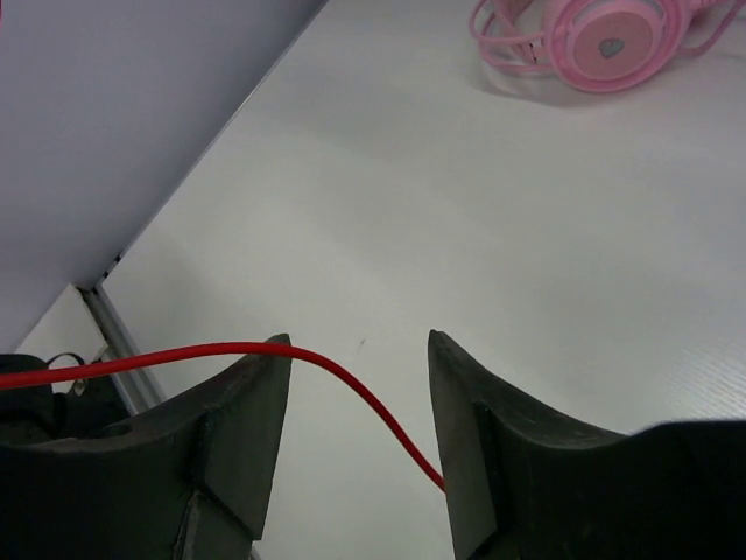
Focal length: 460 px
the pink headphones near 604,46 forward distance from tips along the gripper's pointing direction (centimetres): 28
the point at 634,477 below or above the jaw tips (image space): below
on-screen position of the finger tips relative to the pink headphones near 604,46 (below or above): below
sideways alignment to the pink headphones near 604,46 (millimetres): right 179
